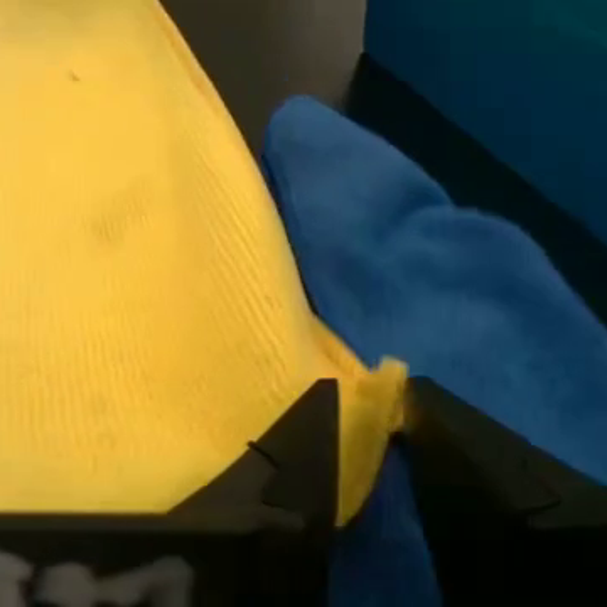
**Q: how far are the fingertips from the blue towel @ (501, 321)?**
Roughly 6.2 cm.

